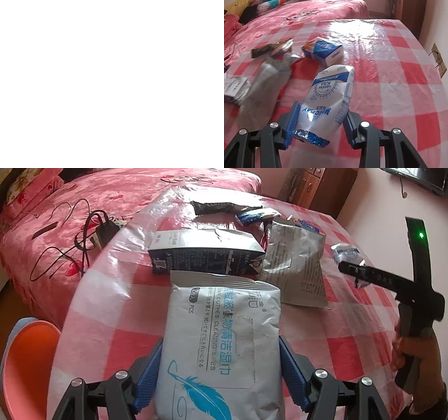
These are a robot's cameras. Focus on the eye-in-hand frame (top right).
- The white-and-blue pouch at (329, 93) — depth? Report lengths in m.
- 0.104 m.
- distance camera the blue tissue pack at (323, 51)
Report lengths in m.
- 0.201 m.
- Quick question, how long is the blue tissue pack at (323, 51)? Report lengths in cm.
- 8.8 cm.
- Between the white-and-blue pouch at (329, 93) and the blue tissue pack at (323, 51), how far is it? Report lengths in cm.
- 11.6 cm.
